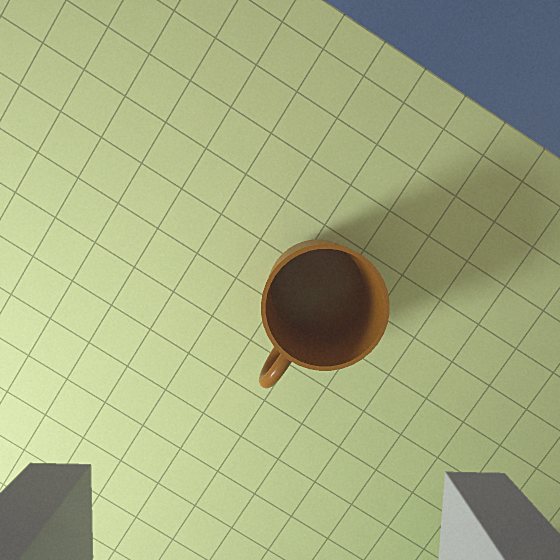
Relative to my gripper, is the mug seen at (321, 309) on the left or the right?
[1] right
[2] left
[1] right
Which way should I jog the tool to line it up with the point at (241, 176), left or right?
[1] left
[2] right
[1] left
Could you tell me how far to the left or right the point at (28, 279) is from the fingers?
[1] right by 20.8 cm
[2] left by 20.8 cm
[2] left by 20.8 cm
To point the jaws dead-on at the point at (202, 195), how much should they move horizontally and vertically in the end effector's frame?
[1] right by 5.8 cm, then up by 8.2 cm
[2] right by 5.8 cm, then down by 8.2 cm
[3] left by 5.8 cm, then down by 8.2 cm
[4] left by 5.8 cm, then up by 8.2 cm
[4] left by 5.8 cm, then up by 8.2 cm
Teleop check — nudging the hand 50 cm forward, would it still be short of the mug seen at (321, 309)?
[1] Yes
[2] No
[2] No
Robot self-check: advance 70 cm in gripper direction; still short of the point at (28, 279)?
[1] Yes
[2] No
[2] No
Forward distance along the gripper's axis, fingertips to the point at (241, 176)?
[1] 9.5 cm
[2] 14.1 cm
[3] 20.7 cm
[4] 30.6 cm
[4] 30.6 cm
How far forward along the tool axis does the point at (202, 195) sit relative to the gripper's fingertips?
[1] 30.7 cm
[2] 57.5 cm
[1] 30.7 cm
